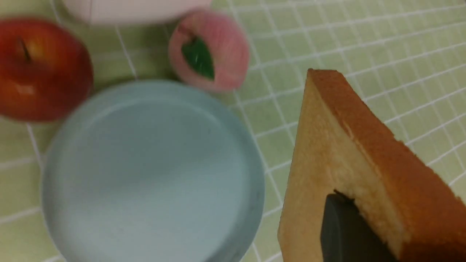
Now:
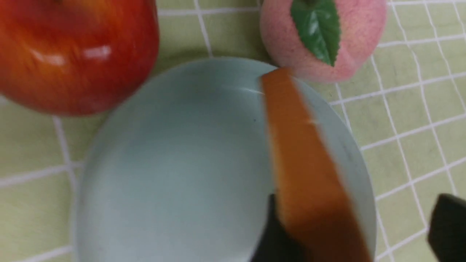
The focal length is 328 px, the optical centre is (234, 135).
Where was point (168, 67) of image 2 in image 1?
[106, 90]
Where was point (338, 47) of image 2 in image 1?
[214, 68]
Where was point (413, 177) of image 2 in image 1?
hidden
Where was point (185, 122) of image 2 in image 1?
[120, 126]
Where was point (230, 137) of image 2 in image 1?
[155, 134]
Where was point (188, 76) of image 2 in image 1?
[119, 95]
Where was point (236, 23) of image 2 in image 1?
[155, 56]
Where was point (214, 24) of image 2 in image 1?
[138, 58]
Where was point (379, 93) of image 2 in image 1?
[270, 96]
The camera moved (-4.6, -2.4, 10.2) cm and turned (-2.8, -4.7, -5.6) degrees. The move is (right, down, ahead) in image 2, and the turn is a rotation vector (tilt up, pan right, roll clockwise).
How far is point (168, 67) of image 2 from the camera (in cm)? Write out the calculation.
Match in image 1: (106, 90)
Lens distortion: small
Without the rotation = (106, 90) rotated by (2.8, 4.7, 5.6) degrees = (141, 64)
Disparity in x = 141 - 168 = -27 px
Pixels from centre = 141 - 234 = -93 px
Depth = (focal length * move right - pixels from centre * move ahead) / disparity = (328 * (-4.6) - (-93) * 10.2) / (-27) = (-1508.8 - (-948.6)) / (-27) = -560.2 / (-27) = 20.7 cm
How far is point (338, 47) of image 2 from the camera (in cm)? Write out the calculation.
Match in image 1: (214, 68)
Lens distortion: small
Without the rotation = (214, 68) rotated by (2.8, 4.7, 5.6) degrees = (248, 51)
Disparity in x = 248 - 338 = -90 px
Pixels from centre = 248 - 234 = 14 px
Depth = (focal length * move right - pixels from centre * move ahead) / disparity = (328 * (-4.6) - 14 * 10.2) / (-90) = (-1508.8 - 142.8) / (-90) = -1651.6 / (-90) = 18.4 cm
